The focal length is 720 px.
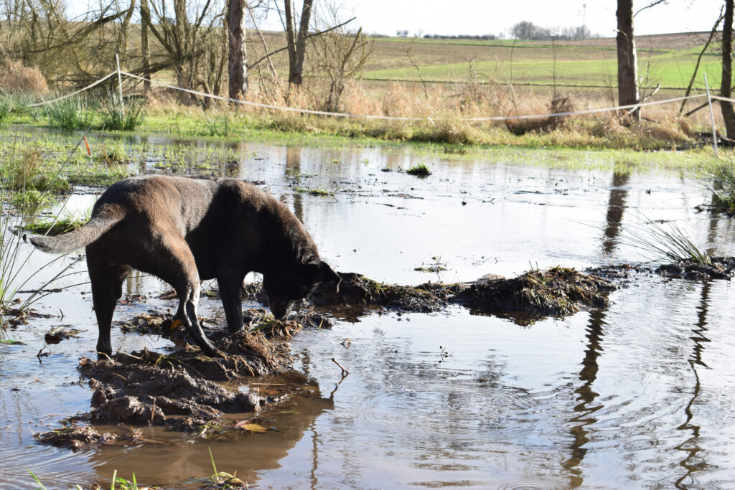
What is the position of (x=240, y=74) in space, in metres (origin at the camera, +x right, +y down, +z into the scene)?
(-4.71, -6.32, 26.67)

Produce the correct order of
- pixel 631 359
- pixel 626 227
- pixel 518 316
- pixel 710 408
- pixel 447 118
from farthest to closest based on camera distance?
pixel 447 118, pixel 626 227, pixel 518 316, pixel 631 359, pixel 710 408

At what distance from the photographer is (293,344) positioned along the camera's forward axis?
4.91m

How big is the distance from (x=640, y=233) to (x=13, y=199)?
737 centimetres

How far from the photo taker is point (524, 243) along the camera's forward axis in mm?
8508

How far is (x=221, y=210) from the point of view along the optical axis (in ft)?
16.0

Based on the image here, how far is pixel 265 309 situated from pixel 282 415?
2085 mm

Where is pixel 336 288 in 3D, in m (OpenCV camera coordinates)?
(-0.24, 0.34, 5.61)

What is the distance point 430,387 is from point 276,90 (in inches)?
816

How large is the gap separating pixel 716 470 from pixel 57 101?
18.5m

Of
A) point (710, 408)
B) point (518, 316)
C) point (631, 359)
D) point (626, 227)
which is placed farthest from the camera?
point (626, 227)

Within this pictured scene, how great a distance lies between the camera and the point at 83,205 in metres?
8.80

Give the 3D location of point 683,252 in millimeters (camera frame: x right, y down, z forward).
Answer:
(3421, 85, 7805)

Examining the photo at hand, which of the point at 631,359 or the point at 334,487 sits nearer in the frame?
the point at 334,487

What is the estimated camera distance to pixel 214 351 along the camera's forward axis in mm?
4340

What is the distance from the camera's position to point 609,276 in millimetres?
7176

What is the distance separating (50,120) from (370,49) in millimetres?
9912

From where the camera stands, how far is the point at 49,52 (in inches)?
1175

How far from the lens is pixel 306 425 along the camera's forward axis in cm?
364

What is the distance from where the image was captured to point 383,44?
78500mm

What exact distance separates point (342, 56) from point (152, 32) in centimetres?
1115

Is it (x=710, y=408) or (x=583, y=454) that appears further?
(x=710, y=408)

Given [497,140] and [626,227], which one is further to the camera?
[497,140]
